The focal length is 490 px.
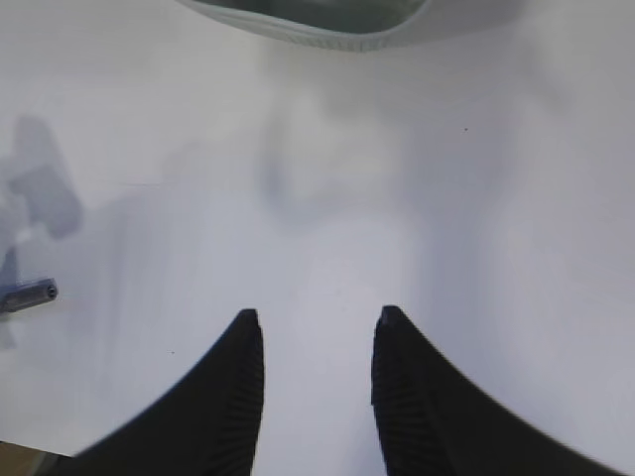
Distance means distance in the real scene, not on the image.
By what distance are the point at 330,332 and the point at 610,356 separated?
180 mm

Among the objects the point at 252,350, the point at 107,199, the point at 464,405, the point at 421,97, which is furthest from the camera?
the point at 107,199

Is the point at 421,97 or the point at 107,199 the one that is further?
the point at 107,199

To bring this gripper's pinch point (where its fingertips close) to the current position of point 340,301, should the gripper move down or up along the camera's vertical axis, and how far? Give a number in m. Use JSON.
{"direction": "down", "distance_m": 0.030}

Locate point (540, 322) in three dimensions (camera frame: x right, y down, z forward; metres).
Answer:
(0.142, 0.066, 0.316)

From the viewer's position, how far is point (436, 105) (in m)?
0.31

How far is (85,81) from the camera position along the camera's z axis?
329 mm

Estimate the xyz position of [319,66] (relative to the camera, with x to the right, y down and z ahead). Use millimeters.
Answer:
(0, -98, 312)

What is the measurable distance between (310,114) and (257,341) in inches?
9.13

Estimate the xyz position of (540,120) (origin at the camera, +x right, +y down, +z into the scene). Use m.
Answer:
(0.136, -0.061, 0.303)

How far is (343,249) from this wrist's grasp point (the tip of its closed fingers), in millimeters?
203

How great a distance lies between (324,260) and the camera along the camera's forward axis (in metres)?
0.33

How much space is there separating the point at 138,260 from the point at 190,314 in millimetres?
53

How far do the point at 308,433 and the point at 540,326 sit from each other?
0.563 ft

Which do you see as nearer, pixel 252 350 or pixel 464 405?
pixel 464 405

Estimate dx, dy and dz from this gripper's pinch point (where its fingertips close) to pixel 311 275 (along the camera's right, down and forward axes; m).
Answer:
(-0.005, 0.012, 0.206)

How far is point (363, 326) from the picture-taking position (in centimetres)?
32.8

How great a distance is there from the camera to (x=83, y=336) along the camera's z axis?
0.35 meters

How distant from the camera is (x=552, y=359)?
0.32 m

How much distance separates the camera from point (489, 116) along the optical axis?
30.5cm

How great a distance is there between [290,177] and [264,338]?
11.3 cm

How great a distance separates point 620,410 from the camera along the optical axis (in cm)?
31.7

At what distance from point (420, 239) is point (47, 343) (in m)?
0.28

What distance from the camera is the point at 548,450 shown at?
64 millimetres

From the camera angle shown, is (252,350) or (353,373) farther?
(353,373)

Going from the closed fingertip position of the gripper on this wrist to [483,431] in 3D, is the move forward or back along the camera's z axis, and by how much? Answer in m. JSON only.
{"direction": "back", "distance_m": 0.052}

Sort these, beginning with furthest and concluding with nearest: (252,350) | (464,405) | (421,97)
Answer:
(421,97) → (252,350) → (464,405)
